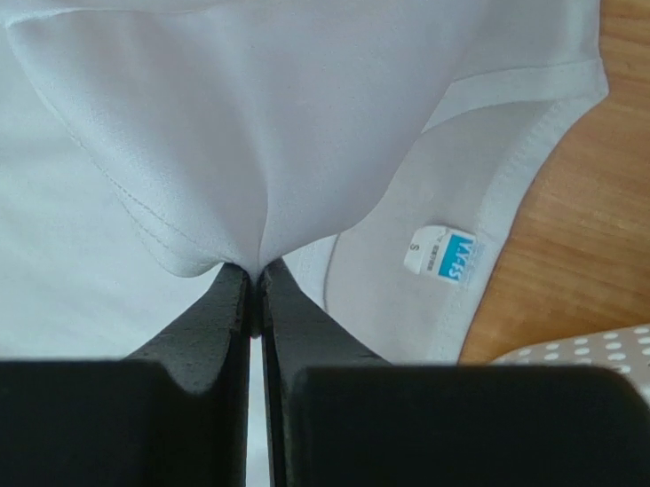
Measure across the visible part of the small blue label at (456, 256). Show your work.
Physical size ≈ 2.1 cm
Endpoints: (449, 278), (463, 236)
Size in pixels = √((463 - 449)² + (278 - 236)²) = 44 px
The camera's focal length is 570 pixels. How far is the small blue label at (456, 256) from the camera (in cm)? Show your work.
Depth = focal length · physical size / size in pixels = 570 · 2.1 / 44 = 27.2 cm
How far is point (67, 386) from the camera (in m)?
0.03
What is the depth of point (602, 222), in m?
0.24
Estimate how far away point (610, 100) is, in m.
0.23
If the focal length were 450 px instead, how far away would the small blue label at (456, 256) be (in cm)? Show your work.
Depth = focal length · physical size / size in pixels = 450 · 2.1 / 44 = 21.5 cm
